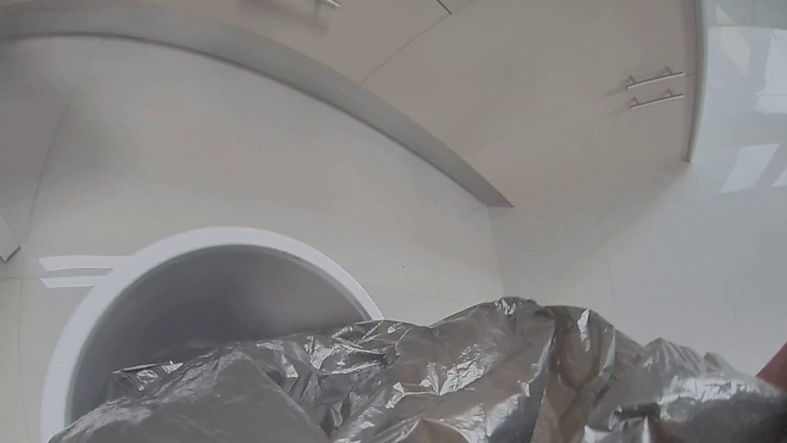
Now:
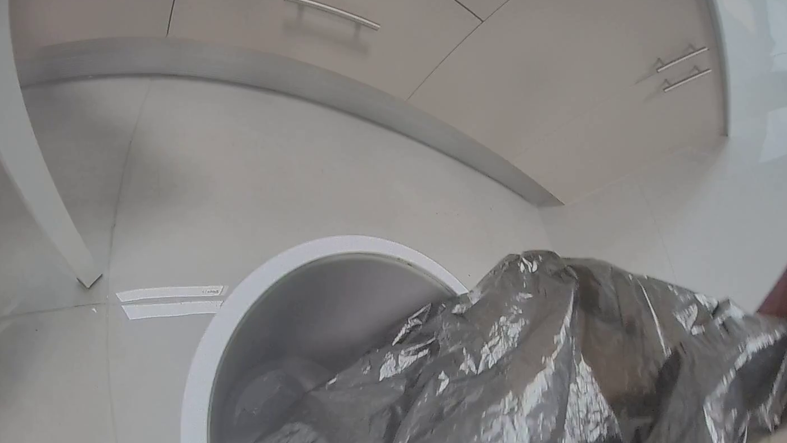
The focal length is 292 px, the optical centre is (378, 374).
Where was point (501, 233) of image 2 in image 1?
[444, 228]
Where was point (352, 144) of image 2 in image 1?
[298, 121]
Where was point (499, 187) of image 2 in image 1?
[449, 183]
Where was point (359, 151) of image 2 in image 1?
[304, 129]
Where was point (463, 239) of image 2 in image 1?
[402, 230]
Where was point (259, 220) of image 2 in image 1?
[184, 194]
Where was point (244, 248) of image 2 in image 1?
[164, 223]
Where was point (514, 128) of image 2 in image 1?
[471, 125]
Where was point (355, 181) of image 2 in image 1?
[294, 160]
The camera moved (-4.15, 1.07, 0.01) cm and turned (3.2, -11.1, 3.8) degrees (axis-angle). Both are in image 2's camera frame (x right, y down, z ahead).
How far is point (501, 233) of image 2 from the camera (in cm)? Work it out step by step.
Same point in image 1: (444, 228)
Lens distortion: too large to triangulate
Depth by eye ≈ 75.7 cm
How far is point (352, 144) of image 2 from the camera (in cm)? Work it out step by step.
Same point in image 1: (298, 121)
Lens distortion: too large to triangulate
Depth by eye ≈ 48.4 cm
